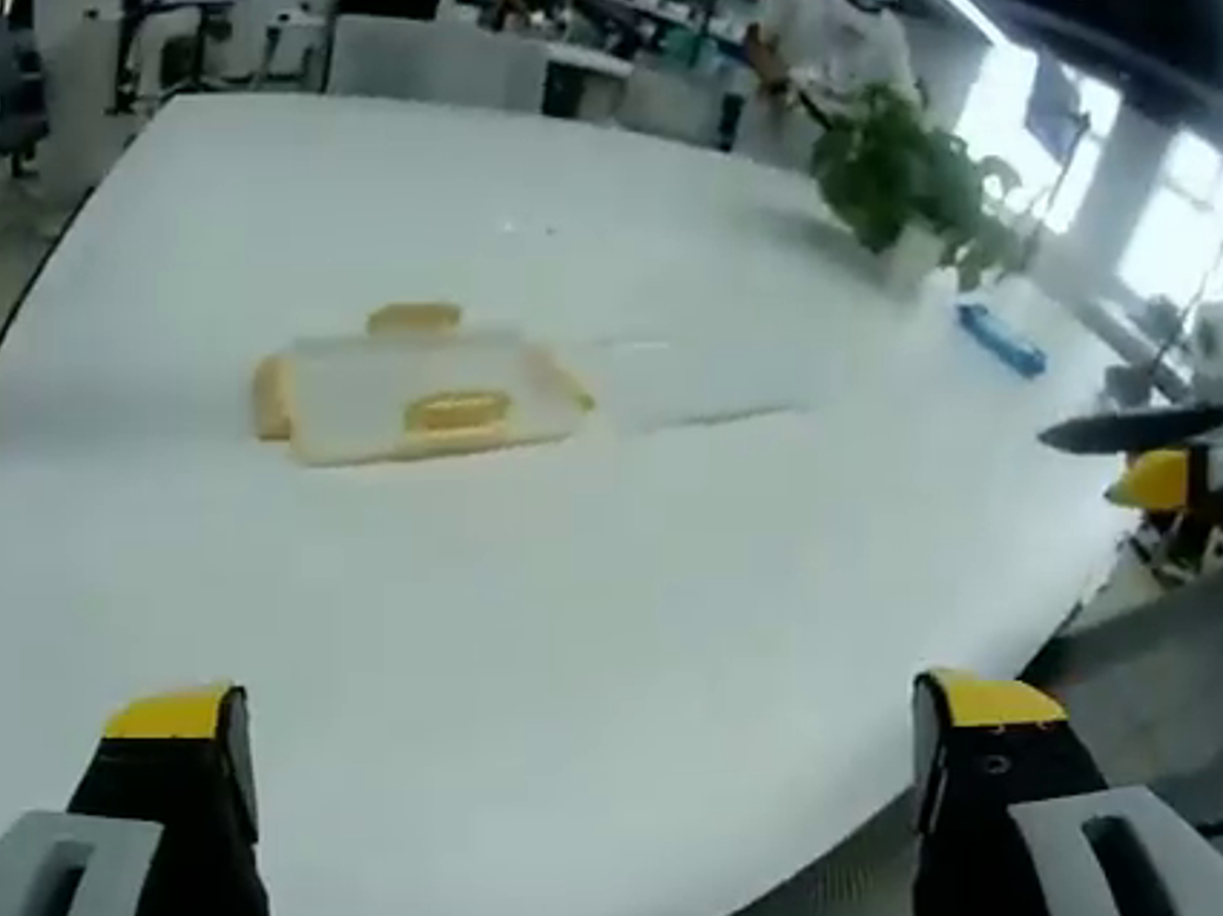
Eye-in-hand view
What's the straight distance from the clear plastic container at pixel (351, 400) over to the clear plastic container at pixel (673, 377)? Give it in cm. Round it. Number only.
24
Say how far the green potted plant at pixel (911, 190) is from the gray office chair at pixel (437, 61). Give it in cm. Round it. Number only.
88
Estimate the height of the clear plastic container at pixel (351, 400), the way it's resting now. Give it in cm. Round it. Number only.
3
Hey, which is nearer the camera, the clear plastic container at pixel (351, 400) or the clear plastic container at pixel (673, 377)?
clear plastic container at pixel (351, 400)
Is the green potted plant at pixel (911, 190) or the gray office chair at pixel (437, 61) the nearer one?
green potted plant
